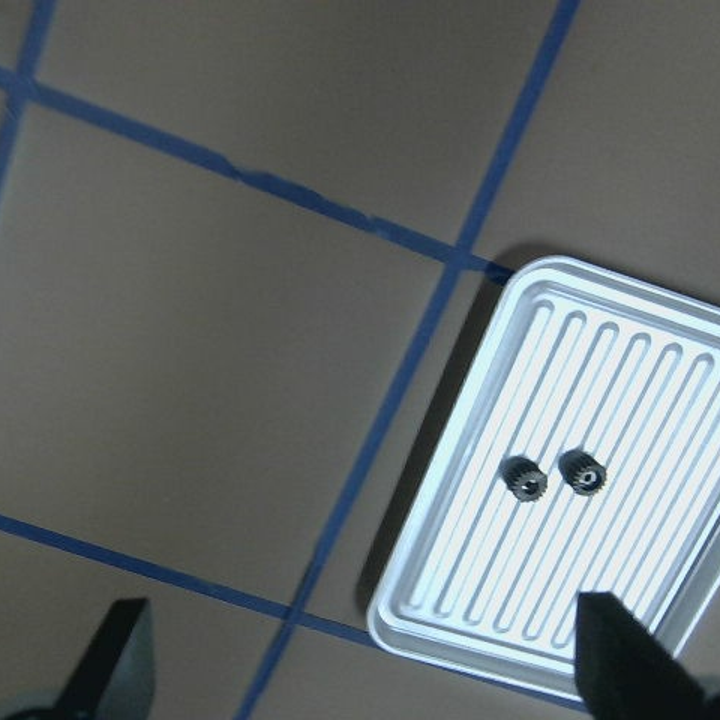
The span of the tiny black toothed bearing gear near (525, 480) from edge to edge is 2.7 cm.
From the lens, the tiny black toothed bearing gear near (525, 480) is about 39.8 cm away.
